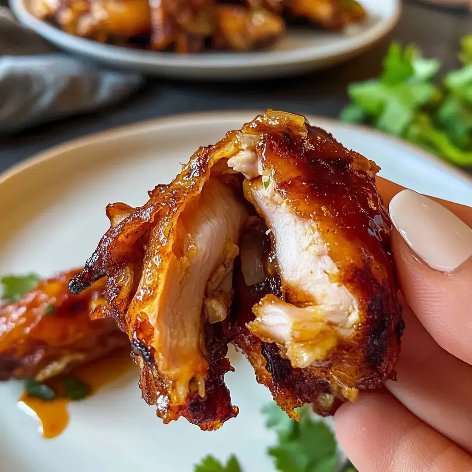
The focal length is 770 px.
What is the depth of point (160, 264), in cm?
16.9
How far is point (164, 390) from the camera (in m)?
0.170
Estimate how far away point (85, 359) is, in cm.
24.2
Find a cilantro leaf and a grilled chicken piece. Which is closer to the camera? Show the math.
Cilantro leaf: pixel (39, 390), depth ≈ 23.6 cm
Grilled chicken piece: pixel (275, 278), depth ≈ 17.8 cm
Compare the depths: 17.8 < 23.6
Closer: grilled chicken piece
